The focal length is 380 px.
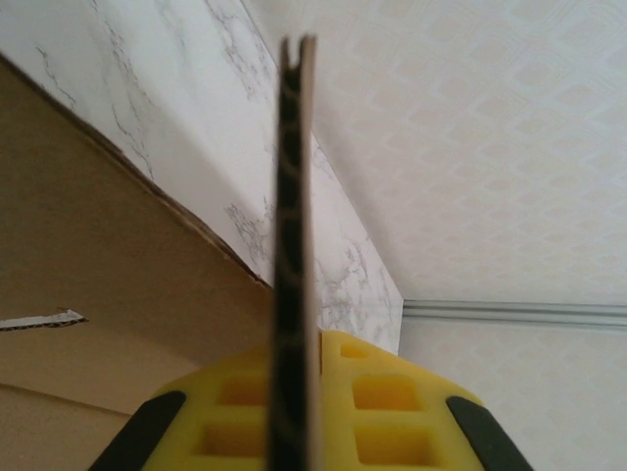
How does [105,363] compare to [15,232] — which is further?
[105,363]

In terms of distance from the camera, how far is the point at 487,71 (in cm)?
36.3

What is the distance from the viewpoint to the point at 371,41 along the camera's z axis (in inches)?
14.50

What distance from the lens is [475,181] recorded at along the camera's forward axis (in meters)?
0.491

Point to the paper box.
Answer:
(295, 196)

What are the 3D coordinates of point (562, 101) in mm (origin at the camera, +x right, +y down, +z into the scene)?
(244, -129, 370)

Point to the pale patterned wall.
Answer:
(490, 147)

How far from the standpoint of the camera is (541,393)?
67.2cm

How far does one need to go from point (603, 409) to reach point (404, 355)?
1.116 feet

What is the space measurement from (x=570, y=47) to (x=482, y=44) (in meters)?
0.071

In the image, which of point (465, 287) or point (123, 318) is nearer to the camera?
point (123, 318)

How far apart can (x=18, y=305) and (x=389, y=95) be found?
373 millimetres

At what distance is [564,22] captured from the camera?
311mm

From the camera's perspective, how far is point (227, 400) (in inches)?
2.71

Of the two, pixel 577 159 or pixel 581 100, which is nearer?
pixel 581 100

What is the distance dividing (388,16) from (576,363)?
672 mm

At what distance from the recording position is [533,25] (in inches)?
12.57

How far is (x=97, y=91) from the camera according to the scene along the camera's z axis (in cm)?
21.1

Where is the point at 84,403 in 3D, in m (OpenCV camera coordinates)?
(-0.121, 0.090, 0.201)
